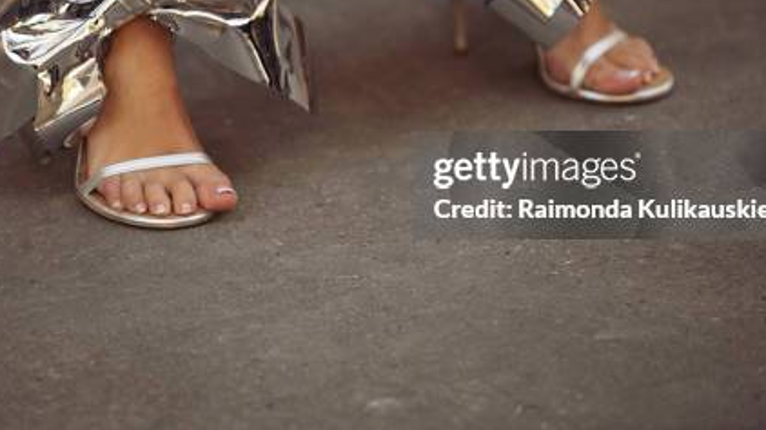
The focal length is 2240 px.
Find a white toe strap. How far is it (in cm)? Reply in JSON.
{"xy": [142, 167], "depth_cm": 163.9}
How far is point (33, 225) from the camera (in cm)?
162.9
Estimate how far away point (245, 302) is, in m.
1.520
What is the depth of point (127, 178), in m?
1.633
